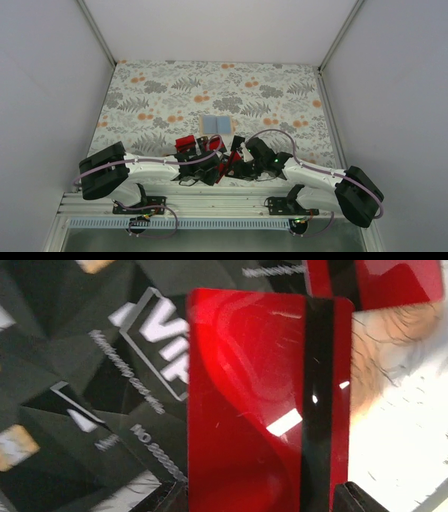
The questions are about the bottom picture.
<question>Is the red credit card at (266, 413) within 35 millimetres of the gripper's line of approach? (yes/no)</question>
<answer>yes</answer>
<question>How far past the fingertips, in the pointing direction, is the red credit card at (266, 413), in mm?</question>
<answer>roughly 16 millimetres</answer>
